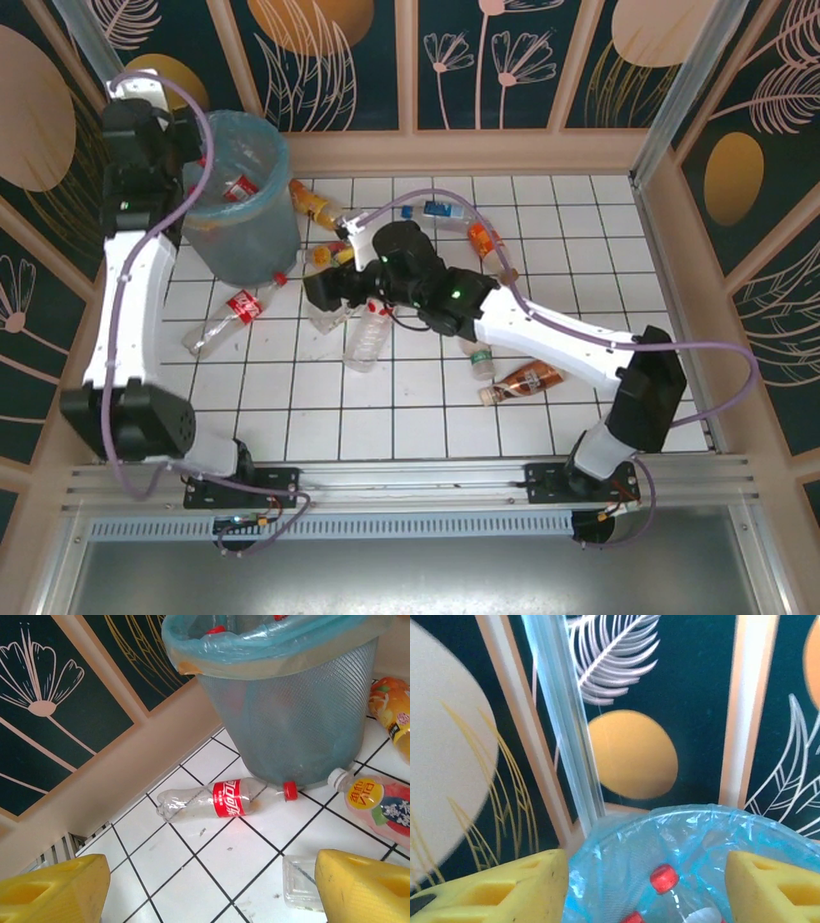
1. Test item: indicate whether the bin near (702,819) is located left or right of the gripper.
right
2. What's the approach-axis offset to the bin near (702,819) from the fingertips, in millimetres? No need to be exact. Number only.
176
